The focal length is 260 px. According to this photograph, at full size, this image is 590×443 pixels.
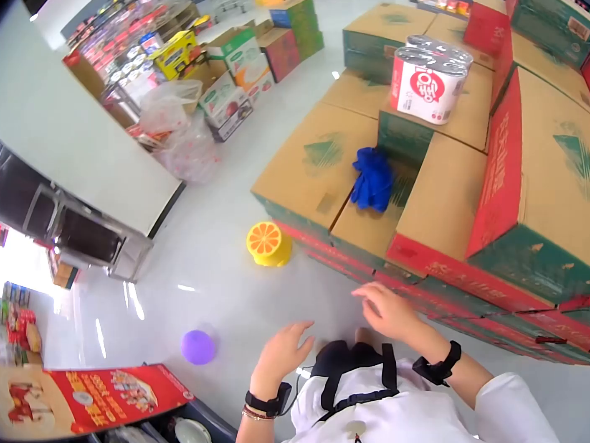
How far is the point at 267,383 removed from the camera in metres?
0.378

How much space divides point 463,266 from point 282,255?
113.5 cm

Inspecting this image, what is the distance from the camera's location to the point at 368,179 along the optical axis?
23.92 inches

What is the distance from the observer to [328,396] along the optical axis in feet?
1.415

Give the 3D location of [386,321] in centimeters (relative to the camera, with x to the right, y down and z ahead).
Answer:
(15.9, 17.7, 41.2)

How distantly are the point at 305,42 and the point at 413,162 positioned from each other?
2.167 metres

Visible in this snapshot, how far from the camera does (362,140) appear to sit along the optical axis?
2.309 ft

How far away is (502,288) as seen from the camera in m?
0.369

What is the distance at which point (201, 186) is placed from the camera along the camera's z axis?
1912 millimetres

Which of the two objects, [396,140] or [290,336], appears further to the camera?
[396,140]

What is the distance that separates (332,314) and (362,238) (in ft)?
2.681

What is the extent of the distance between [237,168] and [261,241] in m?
0.902

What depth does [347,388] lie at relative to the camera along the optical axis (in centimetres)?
43.9

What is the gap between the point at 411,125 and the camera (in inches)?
20.57

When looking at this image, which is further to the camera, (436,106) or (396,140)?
(396,140)

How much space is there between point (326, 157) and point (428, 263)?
0.404m

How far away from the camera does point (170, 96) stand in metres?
1.564

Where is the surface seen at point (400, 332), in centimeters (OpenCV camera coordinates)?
(18.2, 19.7, 39.5)

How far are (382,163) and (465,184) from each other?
232mm

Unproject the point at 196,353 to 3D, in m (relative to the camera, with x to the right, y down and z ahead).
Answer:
(-0.640, 0.802, 1.369)
